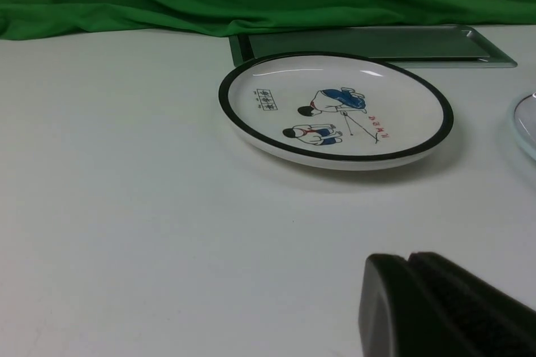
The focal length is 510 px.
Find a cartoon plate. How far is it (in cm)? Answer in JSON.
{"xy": [337, 111], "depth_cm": 44.9}
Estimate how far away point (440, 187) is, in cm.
37.1
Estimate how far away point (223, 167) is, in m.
0.39
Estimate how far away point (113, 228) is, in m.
0.33
